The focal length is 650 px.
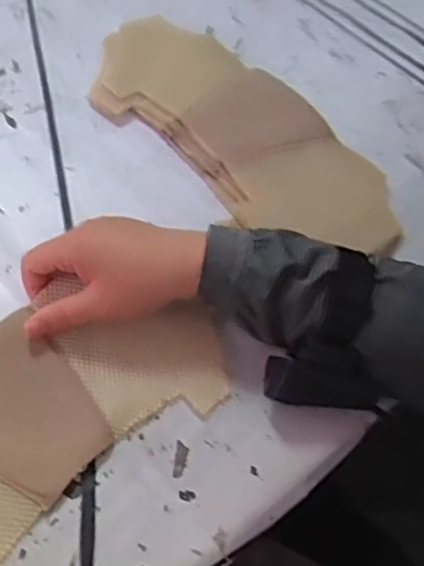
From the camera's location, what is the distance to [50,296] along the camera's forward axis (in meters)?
0.464

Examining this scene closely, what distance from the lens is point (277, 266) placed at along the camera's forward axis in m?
0.440

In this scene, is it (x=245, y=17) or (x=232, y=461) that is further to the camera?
(x=245, y=17)

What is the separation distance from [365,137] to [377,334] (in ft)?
0.886

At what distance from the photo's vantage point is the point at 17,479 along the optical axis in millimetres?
401

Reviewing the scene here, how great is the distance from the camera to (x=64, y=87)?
626 mm

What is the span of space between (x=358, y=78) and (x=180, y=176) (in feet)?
0.845

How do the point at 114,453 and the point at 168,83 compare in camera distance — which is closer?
the point at 114,453

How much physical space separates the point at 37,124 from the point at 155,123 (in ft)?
0.362

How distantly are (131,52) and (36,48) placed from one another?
0.345 ft

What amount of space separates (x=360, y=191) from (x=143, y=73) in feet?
0.751

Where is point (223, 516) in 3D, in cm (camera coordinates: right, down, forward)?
(0.6, 14.6, 41.8)

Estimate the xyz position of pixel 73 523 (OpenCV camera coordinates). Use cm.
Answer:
(-8.5, 14.7, 39.8)

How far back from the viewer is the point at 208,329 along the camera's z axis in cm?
47.8

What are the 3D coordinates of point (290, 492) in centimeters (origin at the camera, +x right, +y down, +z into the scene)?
(4.9, 13.5, 43.5)

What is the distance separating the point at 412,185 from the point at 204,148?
0.197m

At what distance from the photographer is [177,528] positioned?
40.9cm

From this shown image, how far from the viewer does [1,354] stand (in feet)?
1.468

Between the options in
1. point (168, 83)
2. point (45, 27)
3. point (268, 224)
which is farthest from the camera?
point (45, 27)

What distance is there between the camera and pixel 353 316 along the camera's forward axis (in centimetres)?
44.9

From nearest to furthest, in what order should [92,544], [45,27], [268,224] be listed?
[92,544], [268,224], [45,27]

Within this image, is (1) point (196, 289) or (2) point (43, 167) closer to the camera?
(1) point (196, 289)

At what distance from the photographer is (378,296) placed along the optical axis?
1.473ft
